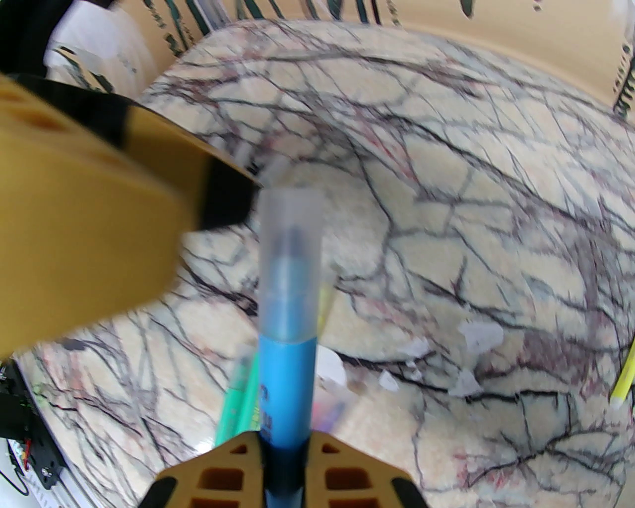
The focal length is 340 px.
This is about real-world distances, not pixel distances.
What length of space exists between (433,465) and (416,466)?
12 millimetres

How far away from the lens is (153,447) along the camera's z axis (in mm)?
234

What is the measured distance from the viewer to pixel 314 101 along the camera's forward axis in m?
0.346

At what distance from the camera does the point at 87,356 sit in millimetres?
295

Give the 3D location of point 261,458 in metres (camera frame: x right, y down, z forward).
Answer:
(-0.006, 0.051, 0.073)

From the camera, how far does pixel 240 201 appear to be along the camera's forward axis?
0.115 m

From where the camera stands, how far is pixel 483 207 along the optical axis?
0.775 feet

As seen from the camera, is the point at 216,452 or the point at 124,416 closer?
the point at 216,452

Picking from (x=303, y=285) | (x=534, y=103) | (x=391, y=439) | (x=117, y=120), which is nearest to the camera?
(x=303, y=285)

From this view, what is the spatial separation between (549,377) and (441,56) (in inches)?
14.97

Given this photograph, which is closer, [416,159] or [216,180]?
[216,180]

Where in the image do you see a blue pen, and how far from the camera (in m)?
(287, 382), 0.076 m

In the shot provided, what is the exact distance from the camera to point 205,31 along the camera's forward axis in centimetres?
58.0

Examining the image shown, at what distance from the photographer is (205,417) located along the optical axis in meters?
0.234

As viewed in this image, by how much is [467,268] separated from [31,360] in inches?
19.74

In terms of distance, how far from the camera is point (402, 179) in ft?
0.886

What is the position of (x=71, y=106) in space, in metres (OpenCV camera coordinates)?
(-0.080, -0.056, 0.095)

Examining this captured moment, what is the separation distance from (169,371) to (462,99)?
0.395 metres
